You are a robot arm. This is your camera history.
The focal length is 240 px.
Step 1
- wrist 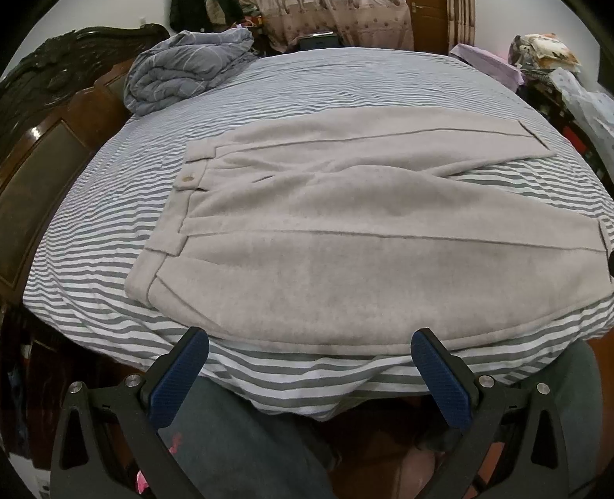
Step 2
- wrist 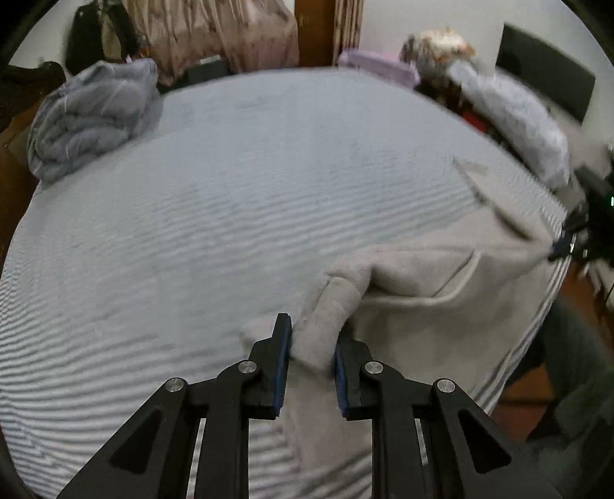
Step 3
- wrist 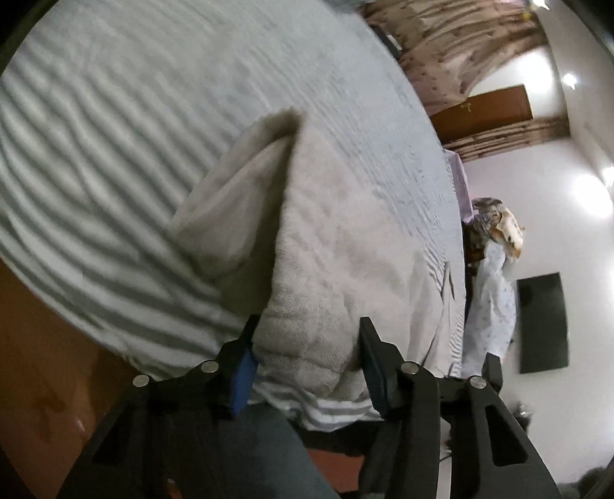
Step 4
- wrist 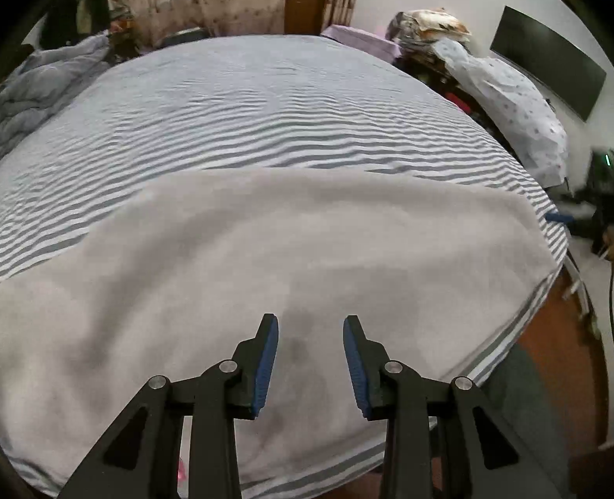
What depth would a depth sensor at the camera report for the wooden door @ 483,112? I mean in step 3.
Estimated at 243.1 centimetres.
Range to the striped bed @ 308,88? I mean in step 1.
About 55.8 centimetres.
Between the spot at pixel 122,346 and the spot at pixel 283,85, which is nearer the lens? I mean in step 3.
I'd say the spot at pixel 122,346.
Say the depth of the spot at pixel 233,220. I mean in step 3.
Estimated at 12.8 centimetres.
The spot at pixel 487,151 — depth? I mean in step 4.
42.4 centimetres, roughly.
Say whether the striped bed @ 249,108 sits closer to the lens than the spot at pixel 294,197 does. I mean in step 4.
no
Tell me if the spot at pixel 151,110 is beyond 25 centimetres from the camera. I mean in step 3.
no
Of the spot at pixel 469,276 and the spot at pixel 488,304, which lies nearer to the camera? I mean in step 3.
That would be the spot at pixel 488,304.
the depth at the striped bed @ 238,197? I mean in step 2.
Close to 40.0 centimetres.
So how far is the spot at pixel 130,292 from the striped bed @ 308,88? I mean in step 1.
~63.0 centimetres
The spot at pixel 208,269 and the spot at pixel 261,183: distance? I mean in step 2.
Estimated: 19.5 centimetres.
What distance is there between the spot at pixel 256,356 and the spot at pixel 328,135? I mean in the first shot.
Best guess: 34.8 centimetres.
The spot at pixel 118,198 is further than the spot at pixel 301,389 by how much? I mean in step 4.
About 5.7 centimetres.
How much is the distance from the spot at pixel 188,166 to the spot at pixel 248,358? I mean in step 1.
roughly 30.9 centimetres
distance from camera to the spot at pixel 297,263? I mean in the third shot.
That's 9.9 centimetres.
